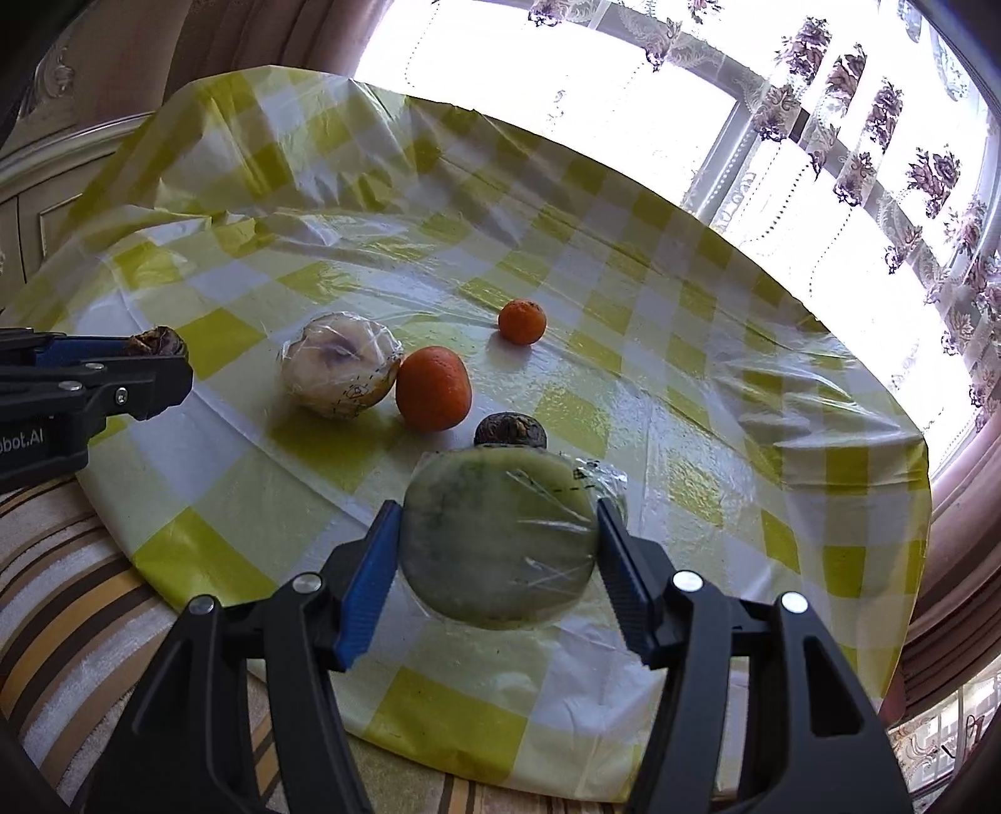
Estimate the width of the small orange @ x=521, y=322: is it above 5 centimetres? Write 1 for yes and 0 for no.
0

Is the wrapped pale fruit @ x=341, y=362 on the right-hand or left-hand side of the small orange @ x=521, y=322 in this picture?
left

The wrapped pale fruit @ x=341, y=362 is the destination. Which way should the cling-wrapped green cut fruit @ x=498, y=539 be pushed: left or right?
left

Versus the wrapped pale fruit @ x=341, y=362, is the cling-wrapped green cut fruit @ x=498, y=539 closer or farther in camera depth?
closer

